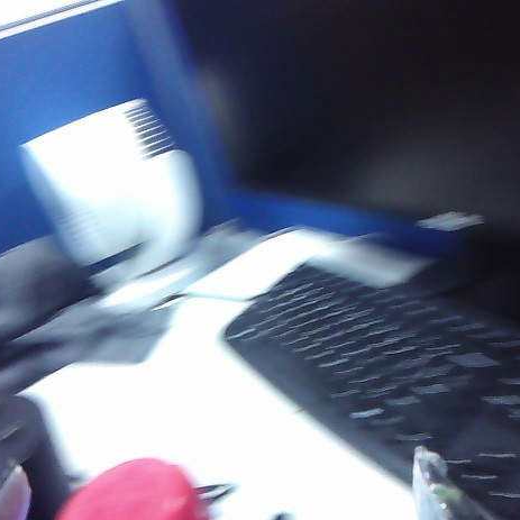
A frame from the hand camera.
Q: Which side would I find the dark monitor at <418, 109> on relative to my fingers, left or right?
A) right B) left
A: A
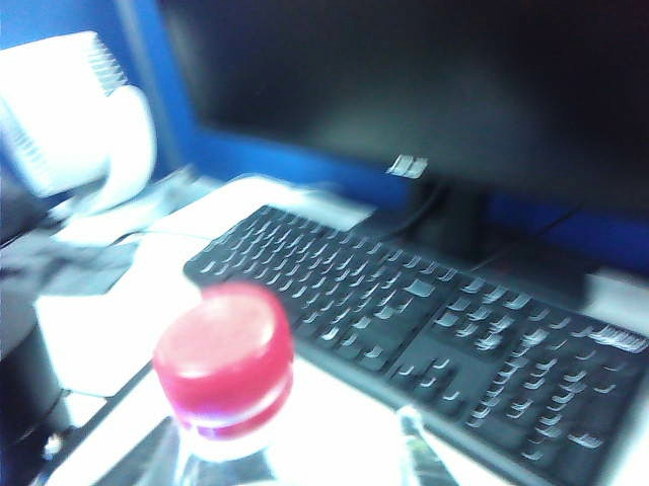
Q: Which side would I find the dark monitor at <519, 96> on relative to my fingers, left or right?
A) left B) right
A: B
